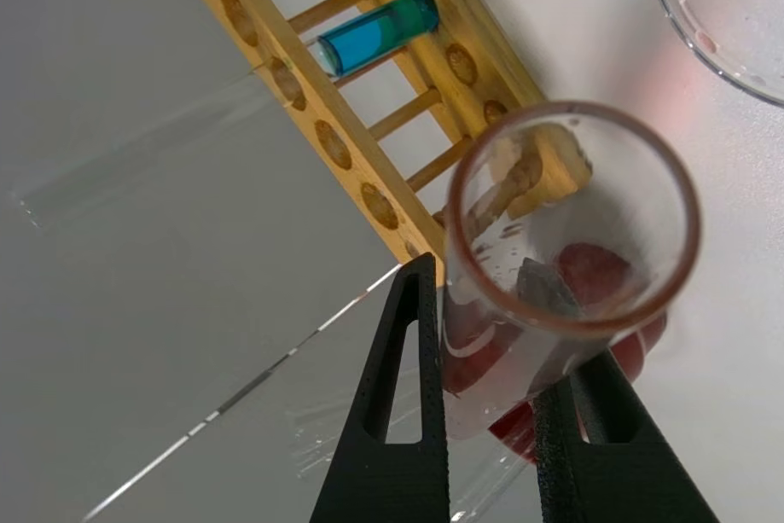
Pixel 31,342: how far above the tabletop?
roughly 24.8 cm
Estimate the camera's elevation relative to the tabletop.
roughly 17.4 cm
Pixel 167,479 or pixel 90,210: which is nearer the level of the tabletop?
pixel 90,210
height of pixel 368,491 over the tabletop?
roughly 16.9 cm
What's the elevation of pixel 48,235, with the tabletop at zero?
roughly 19.8 cm
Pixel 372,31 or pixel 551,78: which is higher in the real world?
pixel 372,31
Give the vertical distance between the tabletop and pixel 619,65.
roughly 0.0 cm
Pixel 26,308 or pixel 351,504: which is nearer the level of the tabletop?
pixel 351,504
